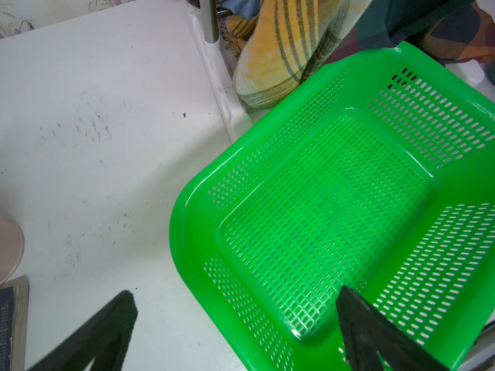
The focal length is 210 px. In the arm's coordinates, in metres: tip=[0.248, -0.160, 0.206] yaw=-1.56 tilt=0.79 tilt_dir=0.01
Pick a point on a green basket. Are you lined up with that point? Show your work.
Green basket: at (373, 191)
Where the gripper would land if lowered vertically: (238, 273)
Offset right in the picture ≈ 0.201 m
Offset up in the picture ≈ 0.105 m
Picture right, in the arm's axes = (cos(yaw), sin(yaw)) = (cos(-1.56), sin(-1.56)) = (0.011, -1.000)
Picture up, in the arm's axes = (-sin(yaw), cos(yaw)) = (1.000, 0.011)
Move = offset right · picture right + offset up · picture up = 0.201 · (0.011, -1.000) + 0.105 · (1.000, 0.011) = (0.107, -0.200) m
Target = tip + move = (0.248, -0.160) + (0.107, -0.200) = (0.355, -0.360) m
Length of the move = √(0.107² + (-0.200)²) = 0.227 m
Lined up (within 0.02 m)? 0.227 ≥ 0.02, so no
